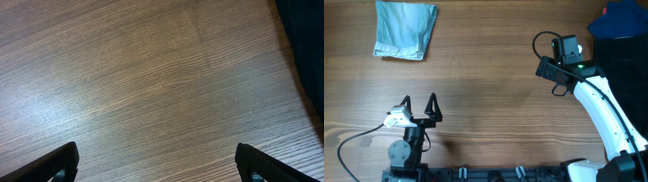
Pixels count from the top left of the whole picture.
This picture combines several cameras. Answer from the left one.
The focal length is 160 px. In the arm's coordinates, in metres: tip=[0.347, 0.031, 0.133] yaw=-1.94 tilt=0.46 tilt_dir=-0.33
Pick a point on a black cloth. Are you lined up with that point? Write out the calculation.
Black cloth: at (309, 50)
Spot straight below the gripper: (162, 117)
Gap right in the image ≈ 0.198 m
Gap up in the image ≈ 0.095 m
Image right, in the arm's axes = (cos(yaw), sin(yaw)) = (cos(-1.94), sin(-1.94)) = (-0.361, -0.933)
Image up, in the arm's axes = (-sin(yaw), cos(yaw)) = (0.933, -0.361)
Move = gap right × image right + gap up × image up = 0.198 × (-0.361, -0.933) + 0.095 × (0.933, -0.361) = (0.017, -0.219) m
Goal = tip + move = (0.347, 0.031) + (0.017, -0.219) = (0.364, -0.188) m
Length of the move = √(0.017² + (-0.219)²) = 0.220 m
Lined up (within 0.02 m)? 0.220 ≥ 0.02, so no
